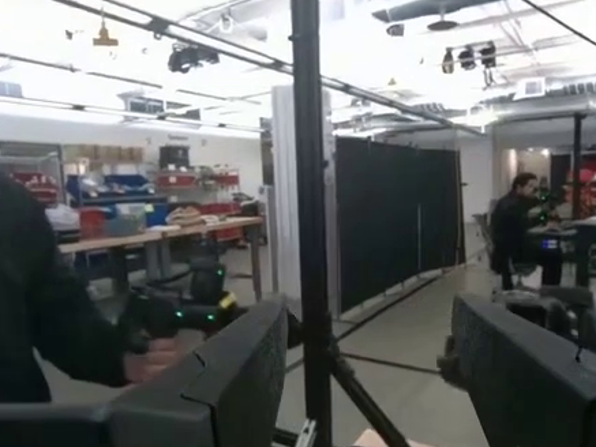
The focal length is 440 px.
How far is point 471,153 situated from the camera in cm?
482.9

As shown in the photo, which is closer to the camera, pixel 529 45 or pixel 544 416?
pixel 544 416

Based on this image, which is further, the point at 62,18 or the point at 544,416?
the point at 62,18

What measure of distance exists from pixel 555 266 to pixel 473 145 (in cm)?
175.3

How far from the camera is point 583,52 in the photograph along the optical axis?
13.848ft

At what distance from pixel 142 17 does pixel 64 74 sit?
2311 mm

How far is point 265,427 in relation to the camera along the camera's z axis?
90 mm

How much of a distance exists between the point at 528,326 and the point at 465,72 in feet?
16.94

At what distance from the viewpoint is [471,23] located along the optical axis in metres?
3.99

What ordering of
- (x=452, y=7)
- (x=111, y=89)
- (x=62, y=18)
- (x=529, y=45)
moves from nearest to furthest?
(x=452, y=7) < (x=62, y=18) < (x=529, y=45) < (x=111, y=89)

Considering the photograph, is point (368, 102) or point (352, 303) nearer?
point (352, 303)

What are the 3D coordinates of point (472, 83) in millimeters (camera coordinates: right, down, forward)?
(1889, -1510, 4683)

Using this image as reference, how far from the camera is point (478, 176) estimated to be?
480.9 centimetres

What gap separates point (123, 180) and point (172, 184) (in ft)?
1.58

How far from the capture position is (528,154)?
455.7 cm

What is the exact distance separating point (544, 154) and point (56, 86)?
5.07 metres

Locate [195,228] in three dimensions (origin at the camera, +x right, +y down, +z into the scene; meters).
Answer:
(-0.812, 0.041, 3.616)

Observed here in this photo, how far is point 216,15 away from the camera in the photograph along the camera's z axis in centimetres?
424.0

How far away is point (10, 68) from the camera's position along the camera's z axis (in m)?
4.39

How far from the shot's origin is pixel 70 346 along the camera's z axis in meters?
0.75

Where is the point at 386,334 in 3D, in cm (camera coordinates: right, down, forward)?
(75.6, 94.4, 369.3)

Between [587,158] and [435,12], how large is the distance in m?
2.28

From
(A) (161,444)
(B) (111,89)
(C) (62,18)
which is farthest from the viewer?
(B) (111,89)
